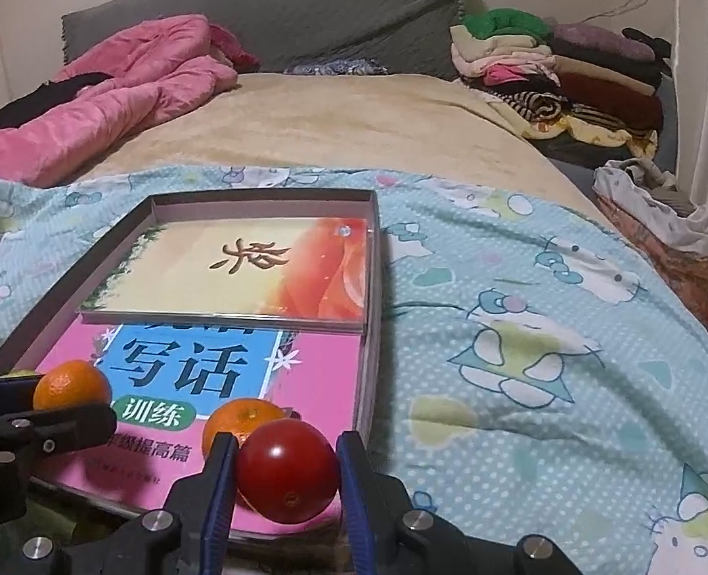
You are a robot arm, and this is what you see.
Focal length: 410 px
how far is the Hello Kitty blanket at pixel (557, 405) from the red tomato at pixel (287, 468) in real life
15.8 centimetres
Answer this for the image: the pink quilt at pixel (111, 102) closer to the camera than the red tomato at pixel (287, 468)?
no
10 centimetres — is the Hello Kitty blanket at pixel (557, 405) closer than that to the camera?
no
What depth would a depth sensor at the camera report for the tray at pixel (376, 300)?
23.0 centimetres
